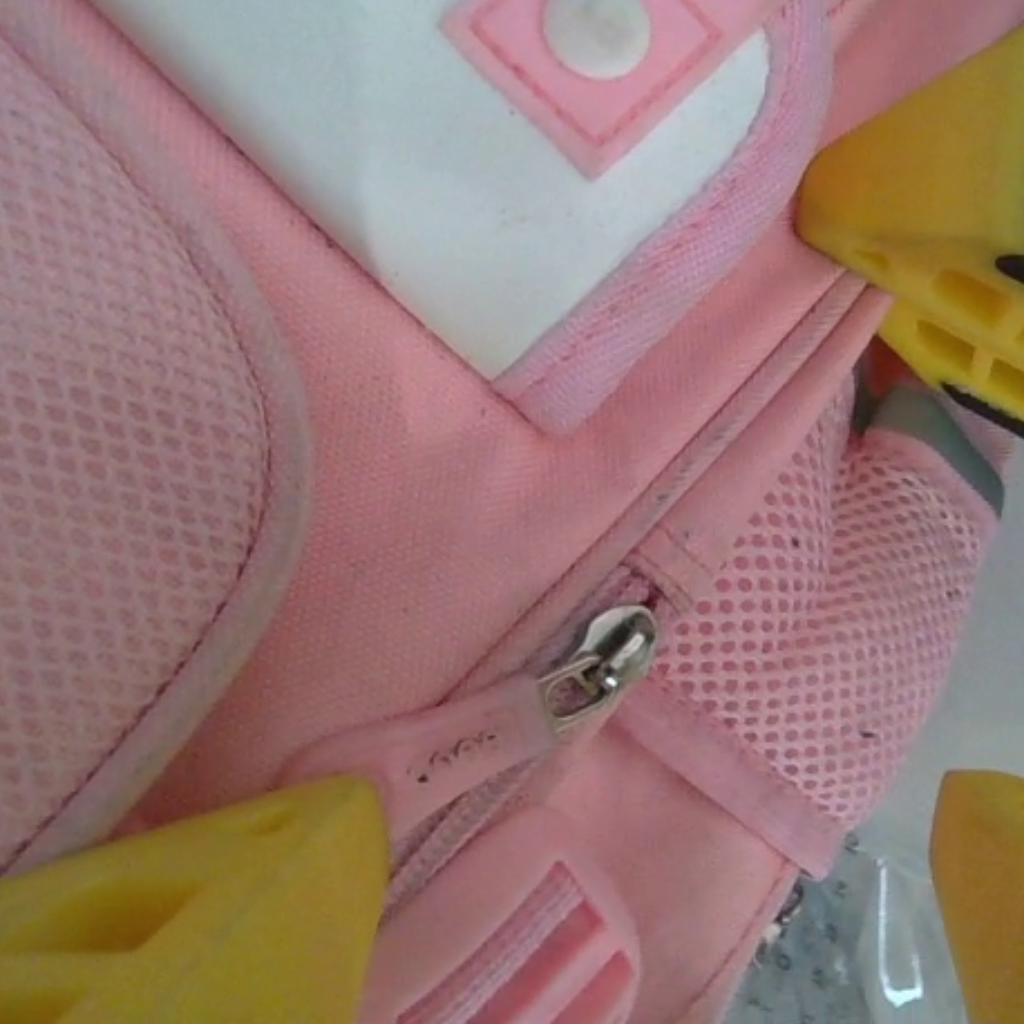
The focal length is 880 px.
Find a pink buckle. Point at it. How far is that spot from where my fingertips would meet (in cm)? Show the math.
Where the fingertips would meet: at (655, 817), depth: about 9.4 cm
Pink buckle: at (517, 940), depth: about 9.1 cm
Ahead = object depth - fingertip depth = 9.1 - 9.4 = -0.3 cm
Right of the fingertips: about -1.4 cm
Down from the fingertips: about 1.2 cm
Distance = sqrt(ahead^2 + right^2 + down^2) = sqrt((-0.3)^2 + (-1.4)^2 + 1.2^2) = 1.9 cm
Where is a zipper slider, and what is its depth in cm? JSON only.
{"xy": [423, 759], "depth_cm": 9.0}
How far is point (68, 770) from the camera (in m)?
0.073
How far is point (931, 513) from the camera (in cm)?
14.2
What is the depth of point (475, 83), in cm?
9.4
